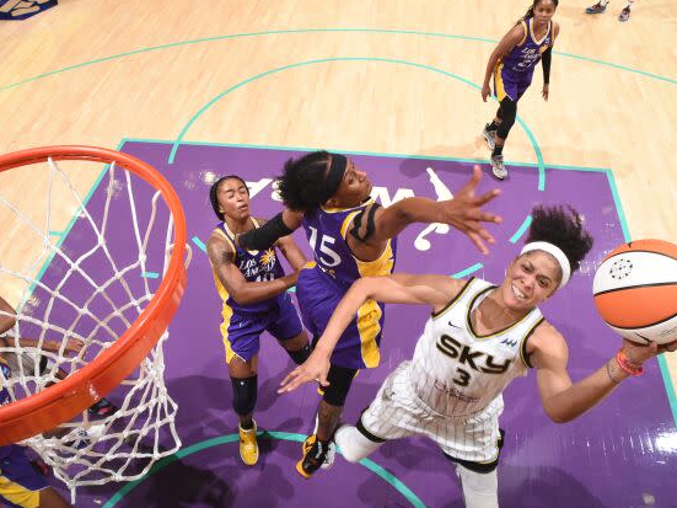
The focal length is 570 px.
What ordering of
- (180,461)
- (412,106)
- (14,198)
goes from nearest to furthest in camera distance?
1. (180,461)
2. (14,198)
3. (412,106)

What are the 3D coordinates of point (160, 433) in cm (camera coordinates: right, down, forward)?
(-107, 108, 339)

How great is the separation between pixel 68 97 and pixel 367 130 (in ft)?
11.1

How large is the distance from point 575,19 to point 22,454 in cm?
735

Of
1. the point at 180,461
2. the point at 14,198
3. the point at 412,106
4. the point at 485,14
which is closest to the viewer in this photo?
the point at 180,461

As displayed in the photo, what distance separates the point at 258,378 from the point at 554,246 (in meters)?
2.14

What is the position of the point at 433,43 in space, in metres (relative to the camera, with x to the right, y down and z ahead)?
(1.10, -2.48, 6.80)

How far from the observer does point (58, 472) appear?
274 cm

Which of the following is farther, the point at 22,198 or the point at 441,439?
the point at 22,198

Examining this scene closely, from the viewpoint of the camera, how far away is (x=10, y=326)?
9.42 ft

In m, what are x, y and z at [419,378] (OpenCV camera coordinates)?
(0.35, 0.55, 2.59)

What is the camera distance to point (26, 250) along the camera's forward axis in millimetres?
4433

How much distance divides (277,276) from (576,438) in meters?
1.97

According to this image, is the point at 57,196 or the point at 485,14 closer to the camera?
the point at 57,196

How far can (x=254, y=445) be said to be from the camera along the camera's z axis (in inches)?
129

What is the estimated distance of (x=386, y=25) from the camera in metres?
7.12

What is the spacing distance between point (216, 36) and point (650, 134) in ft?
16.3

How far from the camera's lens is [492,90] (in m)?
6.03

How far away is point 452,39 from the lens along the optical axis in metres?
6.86

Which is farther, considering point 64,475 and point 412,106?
point 412,106

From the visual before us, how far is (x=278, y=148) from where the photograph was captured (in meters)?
5.37

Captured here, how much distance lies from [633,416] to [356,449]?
1.75m

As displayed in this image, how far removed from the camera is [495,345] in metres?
2.30
